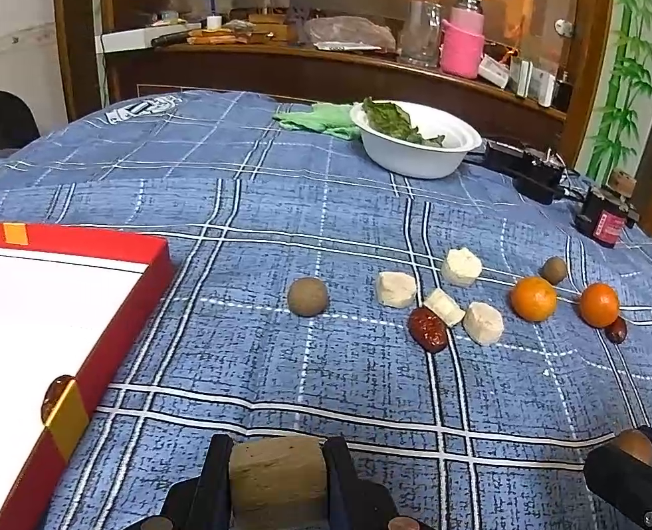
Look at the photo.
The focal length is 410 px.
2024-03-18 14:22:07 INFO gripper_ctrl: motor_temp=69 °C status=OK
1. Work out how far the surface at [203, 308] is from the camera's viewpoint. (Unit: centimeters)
22.8cm
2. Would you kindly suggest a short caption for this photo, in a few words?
Assorted small items on a blue tablecloth
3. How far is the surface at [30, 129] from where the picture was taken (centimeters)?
102.7cm
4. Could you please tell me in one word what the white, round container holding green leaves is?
Bowl
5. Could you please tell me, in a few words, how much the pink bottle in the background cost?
Sorry, the photo can't show that.
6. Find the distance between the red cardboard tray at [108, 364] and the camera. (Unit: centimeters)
17.0cm
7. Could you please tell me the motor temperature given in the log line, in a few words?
It is 69 °C.
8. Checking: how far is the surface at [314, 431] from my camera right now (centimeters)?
17.0cm
